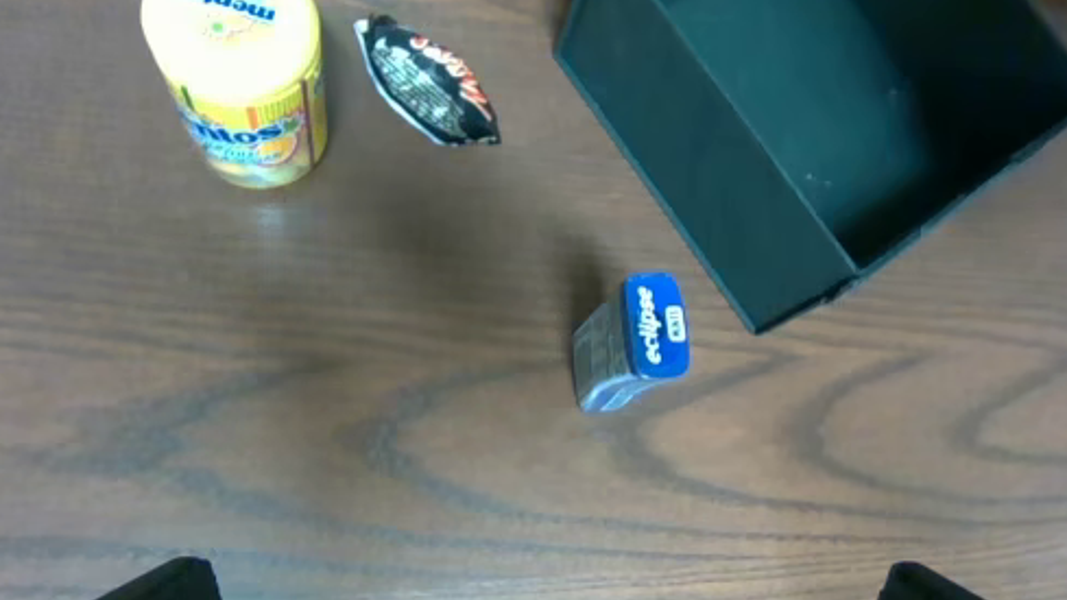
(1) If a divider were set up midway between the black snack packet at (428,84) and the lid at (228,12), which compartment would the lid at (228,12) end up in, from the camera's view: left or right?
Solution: Left.
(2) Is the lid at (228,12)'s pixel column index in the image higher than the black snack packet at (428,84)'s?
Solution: No.
